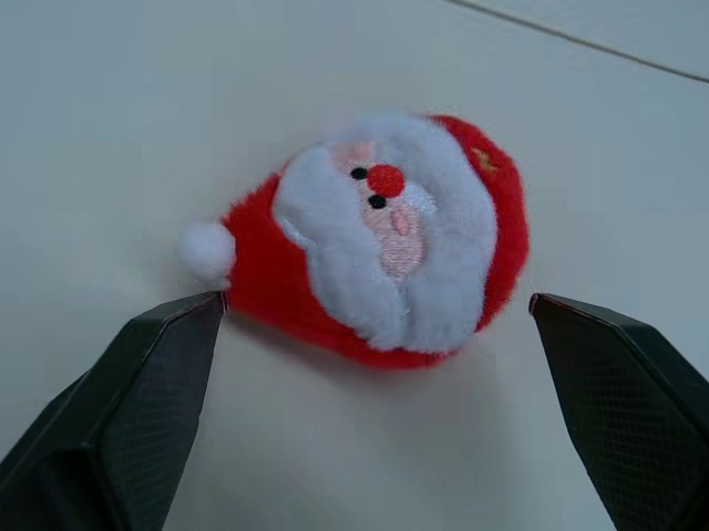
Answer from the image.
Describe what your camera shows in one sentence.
A red-and-white Santa plush toy lies on a pale, smooth surface, with two dark gripper fingers reaching in from the lower corners.
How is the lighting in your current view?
Fairly dim, with soft shadows.
Work out how far point (146,362) is from the santa plush at pixel (381,239). In mm, please.
59 millimetres
Tell me the distance from the camera to point (359,155). In mm, please.
116 millimetres
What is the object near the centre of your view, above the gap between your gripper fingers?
It is a small Santa Claus plush toy.
